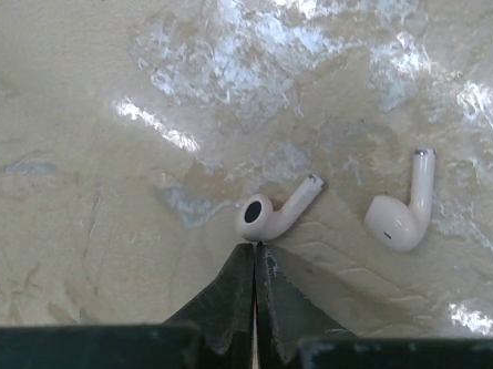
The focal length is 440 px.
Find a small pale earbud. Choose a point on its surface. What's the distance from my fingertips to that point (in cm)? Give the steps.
Where the fingertips would meet: pixel (255, 254), depth ≈ 14.9 cm
Small pale earbud: pixel (399, 225), depth ≈ 12.6 cm
Forward = object depth − fingertip depth = 12.6 − 14.9 = -2.3 cm
Right of the fingertips ≈ 4.2 cm
Down from the fingertips ≈ -1.1 cm
Distance = √(forward² + right² + down²) = √((-2.3)² + 4.2² + (-1.1)²) = 4.9 cm
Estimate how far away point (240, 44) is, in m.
0.141
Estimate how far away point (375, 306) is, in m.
0.144
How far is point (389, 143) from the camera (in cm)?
13.4
